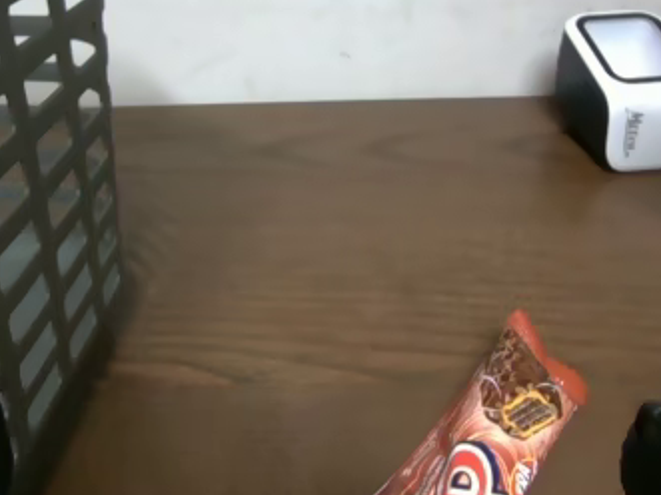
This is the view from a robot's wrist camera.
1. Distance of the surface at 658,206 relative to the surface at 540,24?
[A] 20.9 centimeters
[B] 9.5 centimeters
A
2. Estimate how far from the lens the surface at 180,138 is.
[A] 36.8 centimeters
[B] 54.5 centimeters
B
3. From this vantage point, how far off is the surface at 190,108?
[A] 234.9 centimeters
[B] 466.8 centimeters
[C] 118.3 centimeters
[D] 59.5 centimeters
D
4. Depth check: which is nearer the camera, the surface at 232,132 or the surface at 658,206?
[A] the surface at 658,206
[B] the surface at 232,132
A
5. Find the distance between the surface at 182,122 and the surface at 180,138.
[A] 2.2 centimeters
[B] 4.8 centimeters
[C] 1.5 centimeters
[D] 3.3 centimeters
D
